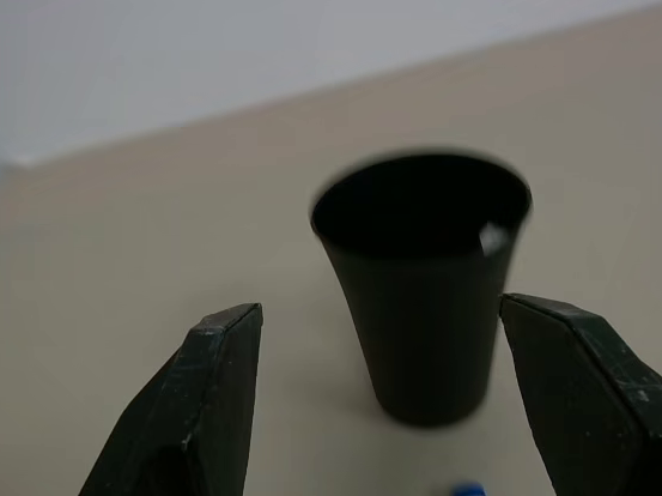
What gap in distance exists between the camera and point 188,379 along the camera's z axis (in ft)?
0.221

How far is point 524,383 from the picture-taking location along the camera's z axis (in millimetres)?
94

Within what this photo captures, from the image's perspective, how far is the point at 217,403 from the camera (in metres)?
0.067

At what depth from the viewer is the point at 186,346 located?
0.075 metres

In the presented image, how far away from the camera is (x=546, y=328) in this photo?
0.270 feet

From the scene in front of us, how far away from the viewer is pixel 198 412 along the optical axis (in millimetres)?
62

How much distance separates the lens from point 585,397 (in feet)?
0.229

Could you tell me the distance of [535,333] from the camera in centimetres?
8.7

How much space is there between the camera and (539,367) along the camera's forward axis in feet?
0.282

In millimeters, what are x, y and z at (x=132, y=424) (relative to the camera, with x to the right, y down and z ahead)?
(-26, 24, 61)

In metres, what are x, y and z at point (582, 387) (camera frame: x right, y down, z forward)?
(0.039, 0.021, 0.070)
